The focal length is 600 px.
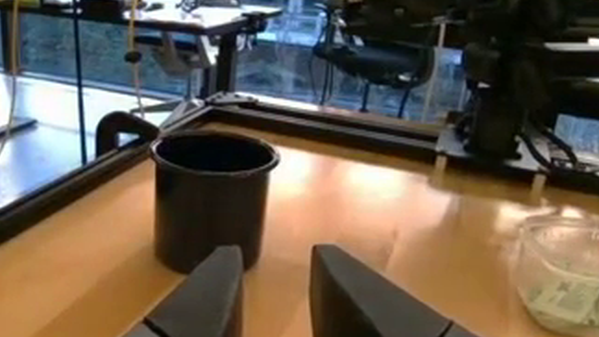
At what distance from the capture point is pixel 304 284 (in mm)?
468

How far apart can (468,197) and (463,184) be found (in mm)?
38

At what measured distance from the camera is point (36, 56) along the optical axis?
136.65 inches

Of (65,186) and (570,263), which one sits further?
(65,186)

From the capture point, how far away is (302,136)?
0.823 meters

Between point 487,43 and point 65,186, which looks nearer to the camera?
point 65,186

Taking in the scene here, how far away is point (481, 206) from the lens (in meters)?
0.656

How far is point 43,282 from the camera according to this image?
0.424 metres

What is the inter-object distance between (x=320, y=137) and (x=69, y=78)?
120.35 inches

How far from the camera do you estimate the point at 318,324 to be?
0.097m

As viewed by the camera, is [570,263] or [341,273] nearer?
[341,273]

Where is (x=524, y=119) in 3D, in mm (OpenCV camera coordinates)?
(255, -56, 736)

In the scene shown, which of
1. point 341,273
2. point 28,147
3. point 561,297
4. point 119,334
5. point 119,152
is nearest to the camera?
point 341,273

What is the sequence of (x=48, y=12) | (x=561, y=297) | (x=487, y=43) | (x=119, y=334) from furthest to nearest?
(x=48, y=12) → (x=487, y=43) → (x=561, y=297) → (x=119, y=334)

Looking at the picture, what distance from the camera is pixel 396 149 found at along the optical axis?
784mm

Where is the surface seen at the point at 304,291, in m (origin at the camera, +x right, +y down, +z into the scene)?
(0.002, 0.093, 0.456)

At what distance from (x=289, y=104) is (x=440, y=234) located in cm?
40.1

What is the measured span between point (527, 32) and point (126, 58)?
1849 mm

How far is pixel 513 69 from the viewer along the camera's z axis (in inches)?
27.73

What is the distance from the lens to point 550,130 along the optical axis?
0.782 metres

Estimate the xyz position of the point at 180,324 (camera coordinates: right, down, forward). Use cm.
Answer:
(-1.4, 1.9, 7.1)

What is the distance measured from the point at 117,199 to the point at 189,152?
0.119 m

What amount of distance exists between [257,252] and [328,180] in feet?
0.690
